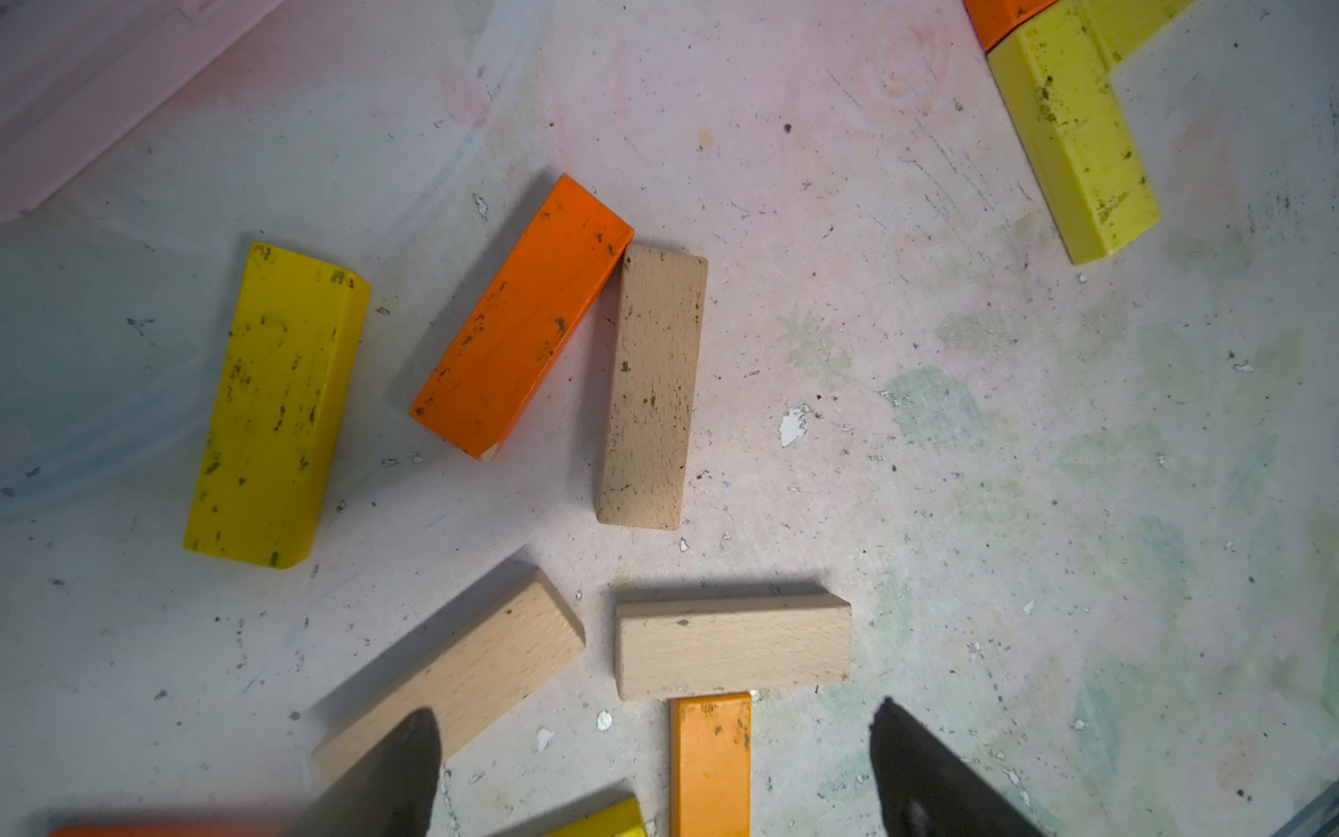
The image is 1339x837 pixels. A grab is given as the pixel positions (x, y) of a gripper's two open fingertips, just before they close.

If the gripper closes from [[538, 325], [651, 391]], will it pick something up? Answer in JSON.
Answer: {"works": false, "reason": "too_narrow"}

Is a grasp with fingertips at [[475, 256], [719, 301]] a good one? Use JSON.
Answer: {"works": true}

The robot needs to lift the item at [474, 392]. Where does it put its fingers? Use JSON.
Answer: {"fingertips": [[478, 288], [703, 429]]}

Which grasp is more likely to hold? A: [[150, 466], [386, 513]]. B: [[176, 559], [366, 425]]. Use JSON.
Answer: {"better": "A", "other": "slips"}

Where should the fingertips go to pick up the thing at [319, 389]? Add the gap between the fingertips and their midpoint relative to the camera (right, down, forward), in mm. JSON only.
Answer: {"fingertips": [[199, 386], [376, 431]], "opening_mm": 52, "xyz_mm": [-117, -12, 151]}

